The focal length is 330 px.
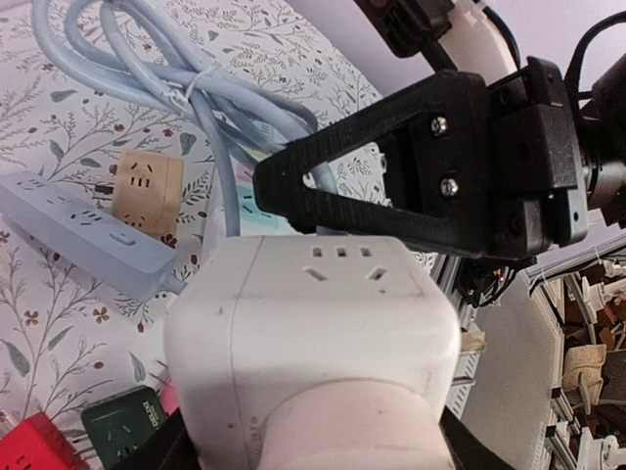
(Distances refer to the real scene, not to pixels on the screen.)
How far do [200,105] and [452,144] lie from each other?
0.328 feet

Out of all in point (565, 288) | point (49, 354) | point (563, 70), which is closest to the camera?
point (49, 354)

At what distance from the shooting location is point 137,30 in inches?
14.46

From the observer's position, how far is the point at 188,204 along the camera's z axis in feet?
1.055

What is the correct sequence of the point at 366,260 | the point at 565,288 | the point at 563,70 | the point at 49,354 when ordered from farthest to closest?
1. the point at 565,288
2. the point at 563,70
3. the point at 49,354
4. the point at 366,260

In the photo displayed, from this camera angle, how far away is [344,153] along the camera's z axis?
109 mm

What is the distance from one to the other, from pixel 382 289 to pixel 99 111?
36.7 cm

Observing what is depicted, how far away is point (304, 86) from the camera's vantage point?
510 mm

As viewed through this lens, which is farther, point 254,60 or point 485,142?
point 254,60

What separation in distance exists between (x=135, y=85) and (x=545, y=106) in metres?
0.153

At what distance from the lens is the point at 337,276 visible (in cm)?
7.0

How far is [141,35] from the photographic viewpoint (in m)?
0.367

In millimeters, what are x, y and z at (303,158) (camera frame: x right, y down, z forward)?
(-2, -23, 106)

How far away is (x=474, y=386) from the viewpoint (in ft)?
1.496

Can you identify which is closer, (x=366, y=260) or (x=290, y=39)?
(x=366, y=260)

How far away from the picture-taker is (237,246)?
8.7cm

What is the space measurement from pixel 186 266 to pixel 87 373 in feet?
0.437

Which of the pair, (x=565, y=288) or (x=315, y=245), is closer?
(x=315, y=245)

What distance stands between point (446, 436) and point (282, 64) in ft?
1.815

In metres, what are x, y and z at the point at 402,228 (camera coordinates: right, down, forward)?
(0.030, -0.001, 0.105)

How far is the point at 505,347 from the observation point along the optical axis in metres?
0.551

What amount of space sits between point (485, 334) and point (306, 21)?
2.372ft

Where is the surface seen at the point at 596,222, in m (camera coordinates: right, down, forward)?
(0.674, -0.018, 0.587)
